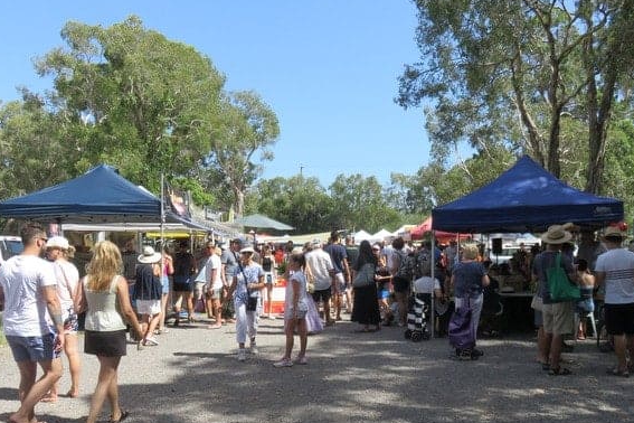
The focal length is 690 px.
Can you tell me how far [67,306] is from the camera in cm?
658

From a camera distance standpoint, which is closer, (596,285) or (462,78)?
(596,285)

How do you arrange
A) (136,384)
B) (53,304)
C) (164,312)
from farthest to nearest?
(164,312), (136,384), (53,304)

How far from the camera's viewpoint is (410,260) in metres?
12.4

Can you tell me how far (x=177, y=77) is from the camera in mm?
31989

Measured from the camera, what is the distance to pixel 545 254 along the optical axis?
26.3 feet

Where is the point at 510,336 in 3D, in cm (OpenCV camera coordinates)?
(313, 202, 1096)

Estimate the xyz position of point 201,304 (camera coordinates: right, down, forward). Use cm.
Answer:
(-268, 218, 1611)

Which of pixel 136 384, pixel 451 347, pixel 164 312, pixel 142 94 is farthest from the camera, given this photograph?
pixel 142 94

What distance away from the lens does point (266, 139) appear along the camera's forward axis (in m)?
52.5

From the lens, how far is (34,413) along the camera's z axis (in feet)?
18.4

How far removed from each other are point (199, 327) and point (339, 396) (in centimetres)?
659

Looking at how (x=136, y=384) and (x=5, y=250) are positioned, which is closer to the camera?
(x=136, y=384)

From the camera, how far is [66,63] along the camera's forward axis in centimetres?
3465

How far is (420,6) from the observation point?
742 inches

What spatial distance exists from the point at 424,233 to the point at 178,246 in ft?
34.6

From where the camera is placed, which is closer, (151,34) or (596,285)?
(596,285)

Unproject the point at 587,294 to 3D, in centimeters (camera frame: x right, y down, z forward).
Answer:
(380, 117, 948)

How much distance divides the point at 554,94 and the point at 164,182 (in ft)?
36.3

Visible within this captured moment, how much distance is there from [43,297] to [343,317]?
10.1 meters

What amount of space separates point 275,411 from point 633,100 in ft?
98.3

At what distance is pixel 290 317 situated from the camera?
319 inches

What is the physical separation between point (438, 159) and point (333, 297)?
2961 cm
